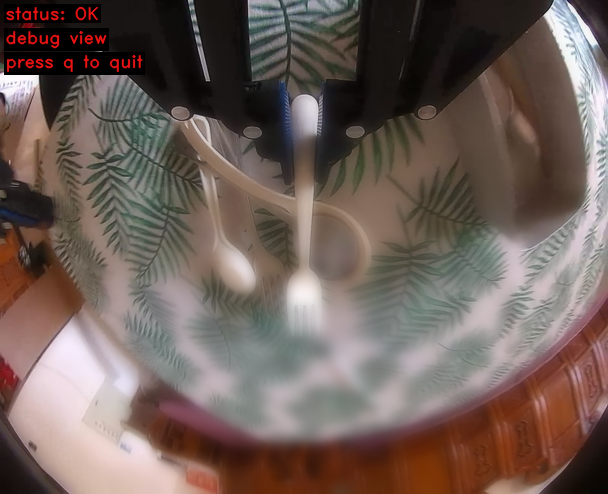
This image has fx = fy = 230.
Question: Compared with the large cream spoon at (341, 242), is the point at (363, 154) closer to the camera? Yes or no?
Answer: yes

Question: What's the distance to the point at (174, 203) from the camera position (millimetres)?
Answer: The camera is 174 mm from the point at (174, 203).

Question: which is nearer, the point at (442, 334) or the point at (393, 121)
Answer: Closer: the point at (393, 121)

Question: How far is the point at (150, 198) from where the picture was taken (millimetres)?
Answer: Roughly 173 mm.

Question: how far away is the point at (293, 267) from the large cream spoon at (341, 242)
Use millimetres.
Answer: Somewhere around 45 mm.

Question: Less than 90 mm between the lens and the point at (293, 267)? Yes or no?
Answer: no

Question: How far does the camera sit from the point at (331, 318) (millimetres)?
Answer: Around 213 mm.

